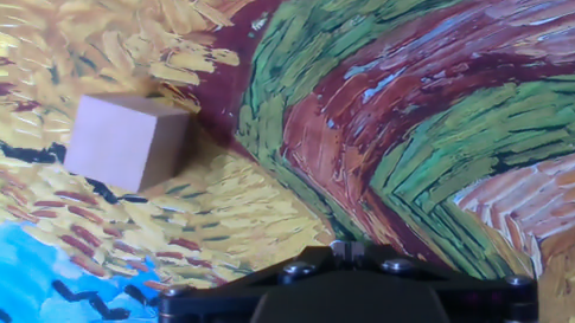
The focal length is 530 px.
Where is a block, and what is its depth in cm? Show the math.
Location: (129, 129)
Edges: (74, 126), (178, 155)
Apparent size = sqrt((178 - 74)^2 + (155 - 126)^2) = 108 px
Real size ≈ 7.8 cm
Distance = focal length * real size / apparent size = 530 * 7.8 / 108 = 38.3 cm
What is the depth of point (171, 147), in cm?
42.1
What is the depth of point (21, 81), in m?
0.454
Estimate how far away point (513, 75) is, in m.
0.419
